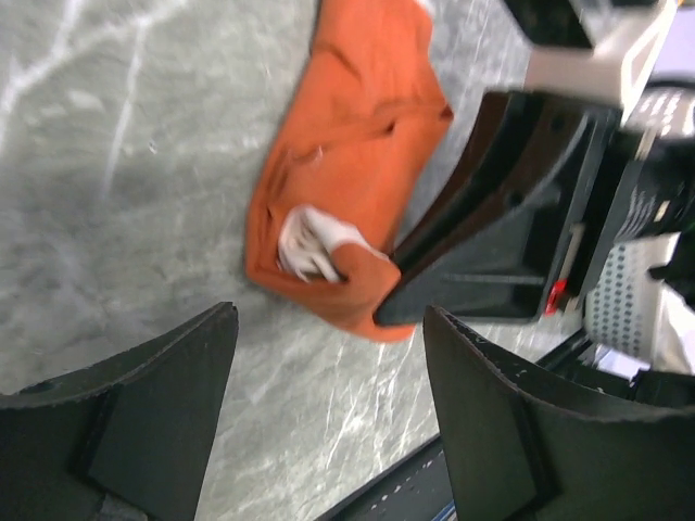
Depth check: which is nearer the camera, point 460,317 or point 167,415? point 167,415
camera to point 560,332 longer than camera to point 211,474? yes
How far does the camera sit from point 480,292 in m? 0.201
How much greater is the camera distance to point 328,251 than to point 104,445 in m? 0.099
